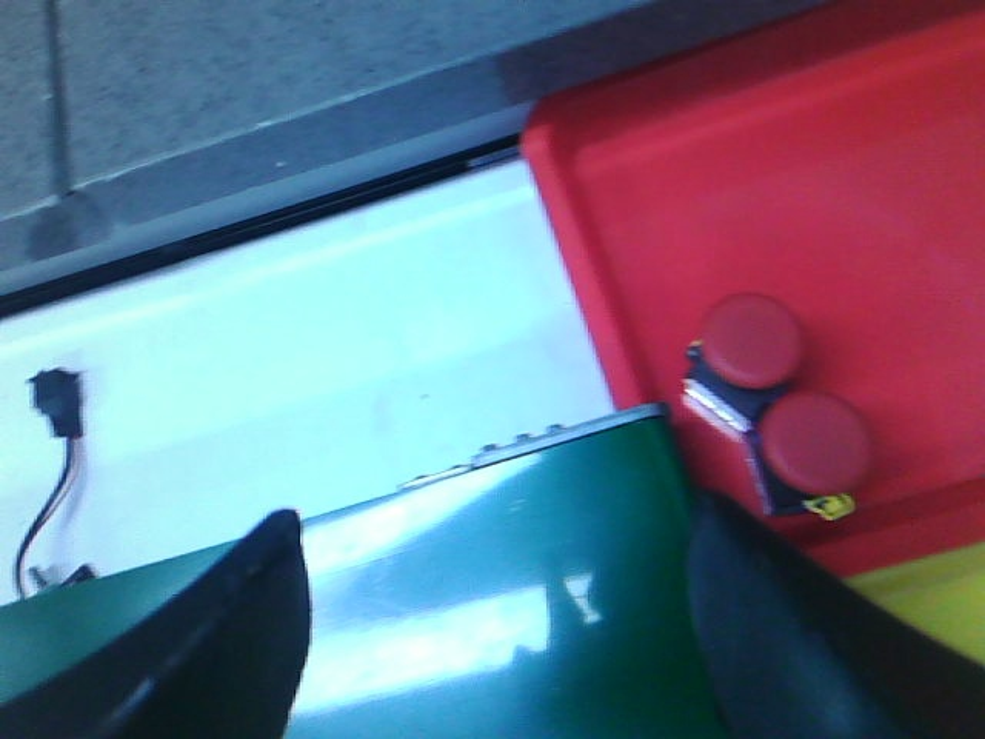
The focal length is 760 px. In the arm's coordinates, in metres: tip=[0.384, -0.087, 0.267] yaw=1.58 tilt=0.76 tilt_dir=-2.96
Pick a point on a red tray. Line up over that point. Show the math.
Red tray: pixel (798, 160)
Where the gripper would land: (586, 620)
Offset right in the image ≈ 0.117 m
Offset up in the image ≈ 0.220 m
Image right, in the arm's axes = (cos(yaw), sin(yaw)) = (cos(1.58), sin(1.58)) = (-0.009, 1.000)
Image up, in the arm's axes = (-sin(yaw), cos(yaw)) = (-1.000, -0.009)
Move = offset right * image right + offset up * image up = 0.117 * (-0.009, 1.000) + 0.220 * (-1.000, -0.009) = (-0.221, 0.115) m
Target = tip + move = (0.384, -0.087) + (-0.221, 0.115) = (0.163, 0.028) m
Length of the move = sqrt((-0.221)^2 + 0.115^2) = 0.249 m
Lined up before moving (within 0.02 m)? 0.249 >= 0.02, so no
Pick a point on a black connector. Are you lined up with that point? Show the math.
Black connector: pixel (56, 385)
Where the gripper would land: (586, 620)
Offset right in the image ≈ -0.278 m
Offset up in the image ≈ 0.128 m
Image right, in the arm's axes = (cos(yaw), sin(yaw)) = (cos(1.58), sin(1.58)) = (-0.009, 1.000)
Image up, in the arm's axes = (-sin(yaw), cos(yaw)) = (-1.000, -0.009)
Move = offset right * image right + offset up * image up = -0.278 * (-0.009, 1.000) + 0.128 * (-1.000, -0.009) = (-0.125, -0.279) m
Target = tip + move = (0.384, -0.087) + (-0.125, -0.279) = (0.259, -0.366) m
Length of the move = sqrt((-0.125)^2 + (-0.279)^2) = 0.306 m
Lined up (within 0.02 m)? 0.306 >= 0.02, so no
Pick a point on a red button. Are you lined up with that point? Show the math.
Red button: pixel (750, 334)
Where the gripper would land: (586, 620)
Offset right in the image ≈ 0.070 m
Offset up in the image ≈ 0.100 m
Image right, in the arm's axes = (cos(yaw), sin(yaw)) = (cos(1.58), sin(1.58)) = (-0.009, 1.000)
Image up, in the arm's axes = (-sin(yaw), cos(yaw)) = (-1.000, -0.009)
Move = offset right * image right + offset up * image up = 0.070 * (-0.009, 1.000) + 0.100 * (-1.000, -0.009) = (-0.101, 0.069) m
Target = tip + move = (0.384, -0.087) + (-0.101, 0.069) = (0.283, -0.018) m
Length of the move = sqrt((-0.101)^2 + 0.069^2) = 0.122 m
Lined up (within 0.02 m)? 0.122 >= 0.02, so no
